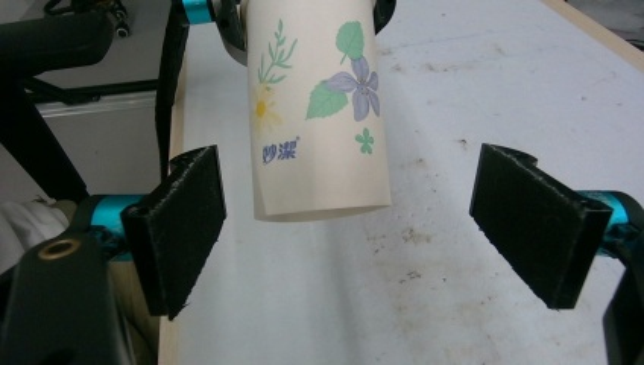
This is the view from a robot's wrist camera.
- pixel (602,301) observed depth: 22 centimetres
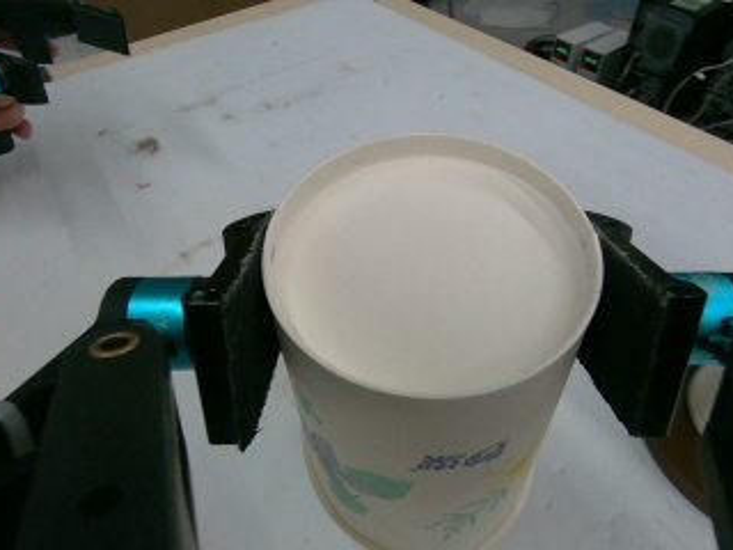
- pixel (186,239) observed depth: 35 centimetres
